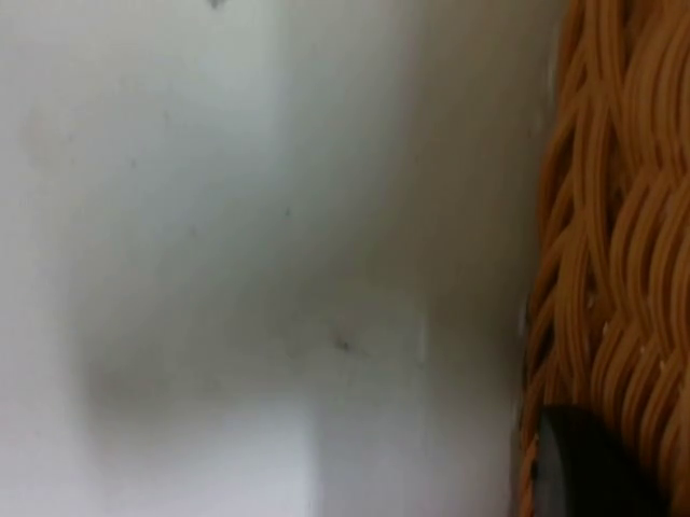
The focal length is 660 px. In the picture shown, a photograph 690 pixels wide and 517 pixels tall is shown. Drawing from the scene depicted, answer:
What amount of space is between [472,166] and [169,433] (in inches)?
2.78

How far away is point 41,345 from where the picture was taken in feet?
0.316

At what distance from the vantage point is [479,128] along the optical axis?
0.120 metres

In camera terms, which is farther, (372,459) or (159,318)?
(372,459)

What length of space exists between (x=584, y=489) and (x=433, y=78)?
70 mm

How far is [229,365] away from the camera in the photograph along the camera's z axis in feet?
0.365

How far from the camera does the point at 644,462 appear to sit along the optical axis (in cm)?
10.8

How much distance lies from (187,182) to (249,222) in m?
0.012

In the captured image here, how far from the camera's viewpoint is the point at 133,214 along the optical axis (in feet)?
0.318

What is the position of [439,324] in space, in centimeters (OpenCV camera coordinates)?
(1.8, 1.1, 12.9)

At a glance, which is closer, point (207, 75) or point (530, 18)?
point (207, 75)

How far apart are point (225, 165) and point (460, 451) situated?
0.081 metres

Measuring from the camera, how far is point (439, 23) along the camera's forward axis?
110mm

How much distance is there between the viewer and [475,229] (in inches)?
4.96

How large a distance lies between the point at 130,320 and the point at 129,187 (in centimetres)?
2.0

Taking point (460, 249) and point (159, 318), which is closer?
point (159, 318)

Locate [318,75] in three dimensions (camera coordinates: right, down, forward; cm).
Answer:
(-0.5, -3.1, 10.4)

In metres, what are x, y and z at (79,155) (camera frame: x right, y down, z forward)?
(-0.037, -0.016, 0.091)

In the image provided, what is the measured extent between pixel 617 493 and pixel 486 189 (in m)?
0.056

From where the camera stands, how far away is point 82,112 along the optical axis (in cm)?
9.0

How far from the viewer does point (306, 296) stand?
4.50 inches
